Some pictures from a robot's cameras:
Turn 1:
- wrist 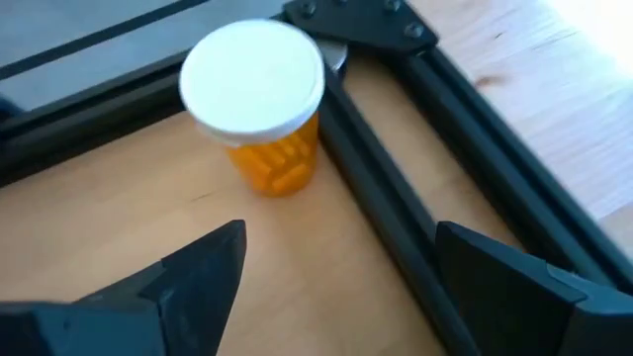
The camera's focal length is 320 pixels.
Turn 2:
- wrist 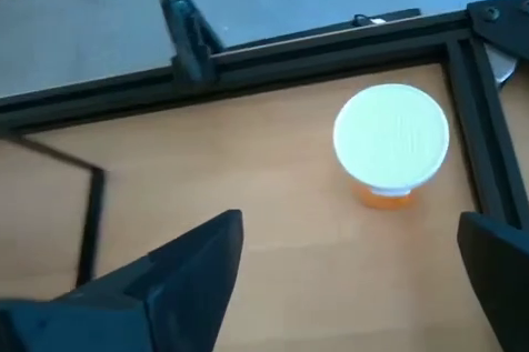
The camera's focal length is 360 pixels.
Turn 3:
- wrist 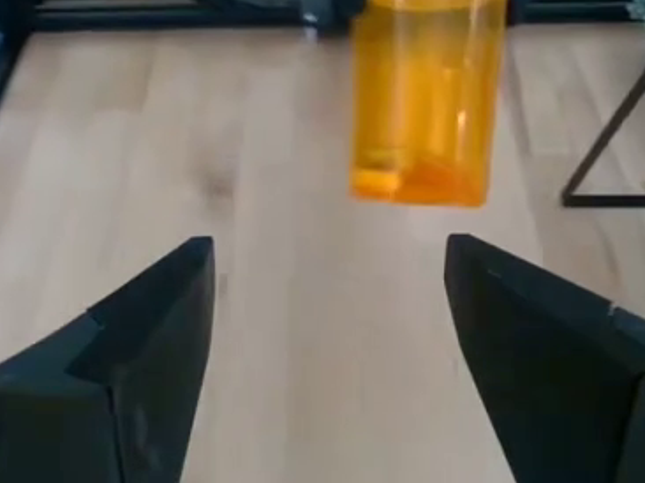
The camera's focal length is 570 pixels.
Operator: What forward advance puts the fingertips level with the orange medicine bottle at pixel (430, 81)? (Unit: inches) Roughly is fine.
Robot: 2 in
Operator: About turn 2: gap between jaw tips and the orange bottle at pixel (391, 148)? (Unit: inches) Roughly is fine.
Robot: 2 in
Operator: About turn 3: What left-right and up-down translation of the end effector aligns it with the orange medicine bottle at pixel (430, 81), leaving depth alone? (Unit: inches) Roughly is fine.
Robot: right 1 in; up 1 in
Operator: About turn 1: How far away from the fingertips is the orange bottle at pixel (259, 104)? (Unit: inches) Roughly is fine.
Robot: 2 in
